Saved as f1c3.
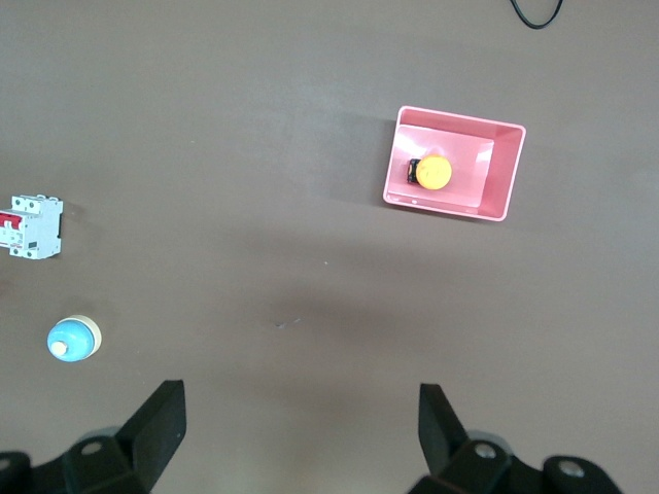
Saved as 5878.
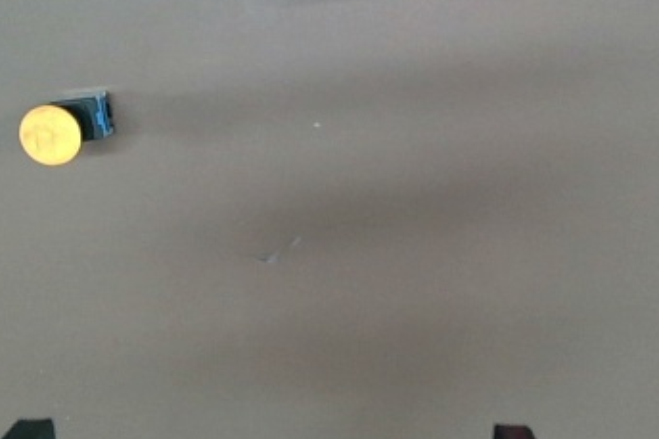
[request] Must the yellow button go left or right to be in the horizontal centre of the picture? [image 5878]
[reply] Right
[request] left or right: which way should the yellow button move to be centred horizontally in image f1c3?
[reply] Left
